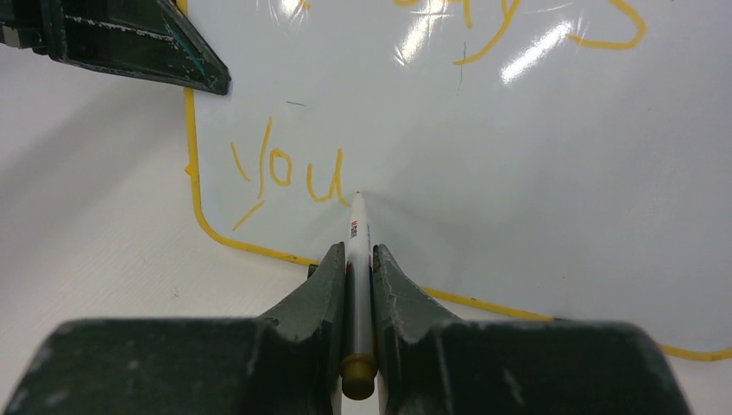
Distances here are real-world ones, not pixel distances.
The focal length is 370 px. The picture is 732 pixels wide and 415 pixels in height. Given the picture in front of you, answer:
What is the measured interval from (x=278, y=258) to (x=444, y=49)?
172 millimetres

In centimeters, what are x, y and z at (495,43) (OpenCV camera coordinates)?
(6.3, -7.9, 17.8)

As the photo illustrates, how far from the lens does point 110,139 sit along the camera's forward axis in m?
0.34

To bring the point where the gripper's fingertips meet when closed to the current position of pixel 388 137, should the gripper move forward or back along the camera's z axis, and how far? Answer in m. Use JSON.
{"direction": "forward", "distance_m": 0.060}

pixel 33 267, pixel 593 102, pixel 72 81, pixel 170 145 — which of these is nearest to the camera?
pixel 593 102

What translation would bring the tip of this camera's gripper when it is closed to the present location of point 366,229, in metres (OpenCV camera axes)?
(0.003, -0.007, 0.017)

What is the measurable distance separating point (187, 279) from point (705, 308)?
33.2cm

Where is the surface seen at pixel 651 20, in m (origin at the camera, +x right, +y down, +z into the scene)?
(0.125, -0.082, 0.161)

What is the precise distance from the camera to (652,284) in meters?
0.21

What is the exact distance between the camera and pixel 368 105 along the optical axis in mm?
205

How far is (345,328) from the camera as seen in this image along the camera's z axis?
0.10 meters

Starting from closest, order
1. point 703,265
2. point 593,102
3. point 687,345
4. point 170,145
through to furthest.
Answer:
point 593,102 → point 703,265 → point 687,345 → point 170,145

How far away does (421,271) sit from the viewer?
24.3 cm

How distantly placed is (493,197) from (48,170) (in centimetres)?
36.4

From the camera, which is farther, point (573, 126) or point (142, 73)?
point (142, 73)

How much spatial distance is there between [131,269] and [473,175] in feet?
0.84

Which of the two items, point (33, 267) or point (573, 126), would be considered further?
point (33, 267)

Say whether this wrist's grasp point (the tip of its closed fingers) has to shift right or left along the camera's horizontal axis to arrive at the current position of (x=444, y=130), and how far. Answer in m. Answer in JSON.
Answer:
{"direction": "right", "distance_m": 0.045}

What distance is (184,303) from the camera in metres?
0.27

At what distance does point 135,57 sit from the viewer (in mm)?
206

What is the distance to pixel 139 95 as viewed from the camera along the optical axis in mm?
358

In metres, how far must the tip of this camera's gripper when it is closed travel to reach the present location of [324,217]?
0.10

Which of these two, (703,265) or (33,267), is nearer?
(703,265)

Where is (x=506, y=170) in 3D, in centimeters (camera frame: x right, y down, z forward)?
(7.7, -2.1, 20.3)

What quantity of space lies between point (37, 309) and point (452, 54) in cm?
32.6

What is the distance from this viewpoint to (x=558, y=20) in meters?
0.17

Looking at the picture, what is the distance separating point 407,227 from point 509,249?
0.202 feet
